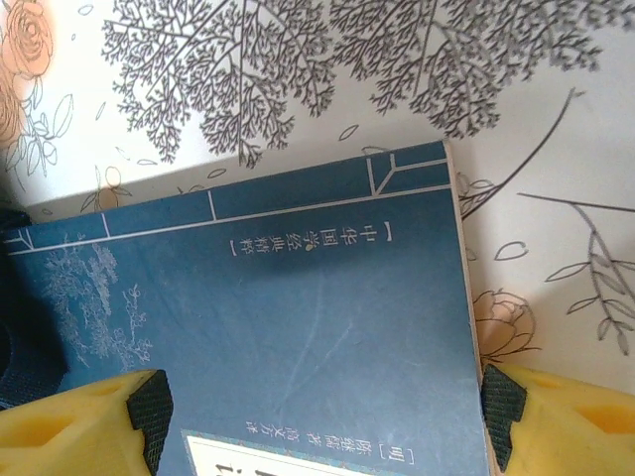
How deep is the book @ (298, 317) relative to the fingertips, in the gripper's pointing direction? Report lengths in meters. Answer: Something like 0.020 meters.
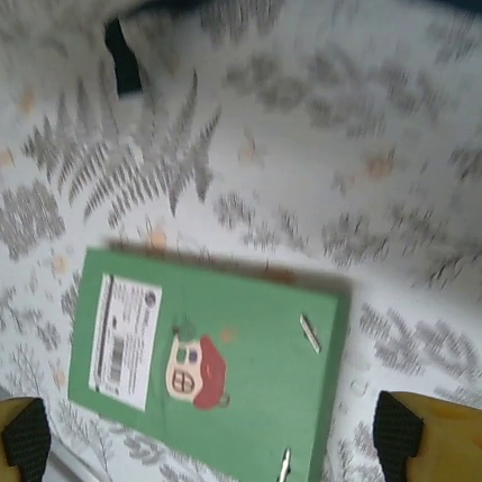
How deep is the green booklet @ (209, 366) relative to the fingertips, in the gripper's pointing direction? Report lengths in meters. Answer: Something like 0.092 meters.
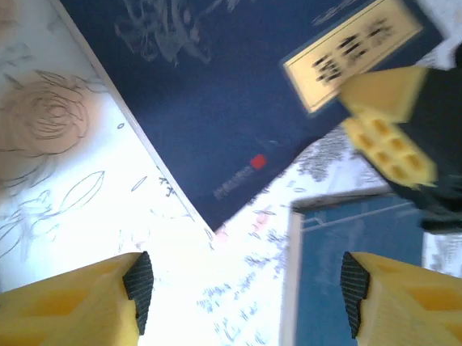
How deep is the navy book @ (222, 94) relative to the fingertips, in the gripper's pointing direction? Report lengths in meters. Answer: Something like 0.077 meters.
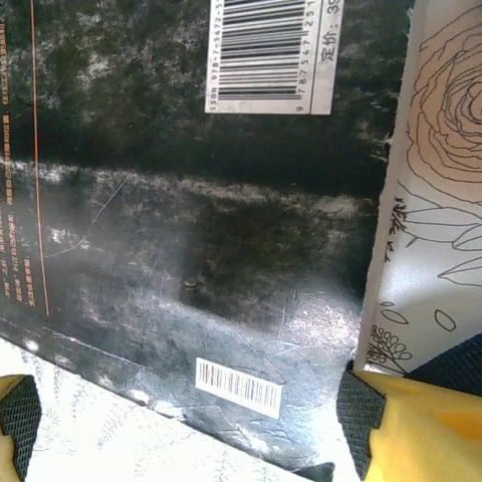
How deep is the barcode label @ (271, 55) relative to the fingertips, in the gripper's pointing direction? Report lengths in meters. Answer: Something like 0.025 meters.
